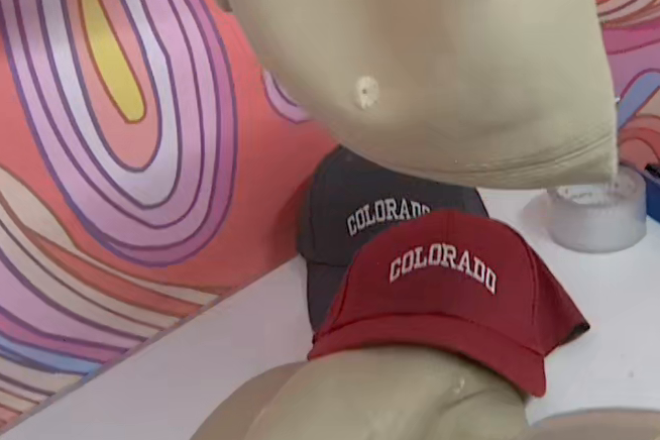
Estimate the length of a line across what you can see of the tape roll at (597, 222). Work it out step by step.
Real size: about 9.0 cm
Edges: (550, 212), (645, 206)
Apparent size = sqrt((645 - 550)^2 + (212 - 206)^2) = 95 px
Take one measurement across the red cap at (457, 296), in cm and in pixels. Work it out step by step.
Real size: about 19.2 cm
Edges: (345, 277), (583, 318)
Apparent size = sqrt((583 - 345)^2 + (318 - 277)^2) = 242 px
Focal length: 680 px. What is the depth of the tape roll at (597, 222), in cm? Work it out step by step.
Depth = focal length * real size / apparent size = 680 * 9.0 / 95 = 64.4 cm
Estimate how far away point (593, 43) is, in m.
0.18
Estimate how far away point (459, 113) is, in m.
0.19
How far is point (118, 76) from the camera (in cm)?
60.2
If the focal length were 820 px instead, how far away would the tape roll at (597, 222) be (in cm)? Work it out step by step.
Depth = focal length * real size / apparent size = 820 * 9.0 / 95 = 77.7 cm
